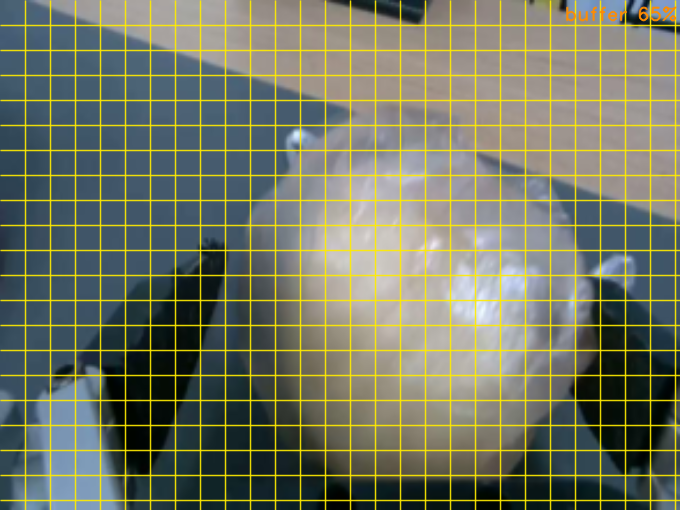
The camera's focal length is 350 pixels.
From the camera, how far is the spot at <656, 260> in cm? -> 14.7 cm.
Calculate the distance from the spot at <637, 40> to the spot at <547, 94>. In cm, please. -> 15.2 cm.
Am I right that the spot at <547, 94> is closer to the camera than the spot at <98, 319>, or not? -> No.
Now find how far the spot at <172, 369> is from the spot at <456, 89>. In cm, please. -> 20.7 cm.
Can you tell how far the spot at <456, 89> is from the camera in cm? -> 22.3 cm.
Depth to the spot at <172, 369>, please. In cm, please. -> 8.9 cm.
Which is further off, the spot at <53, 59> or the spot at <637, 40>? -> The spot at <637, 40>.
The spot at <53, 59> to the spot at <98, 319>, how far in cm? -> 17.3 cm.
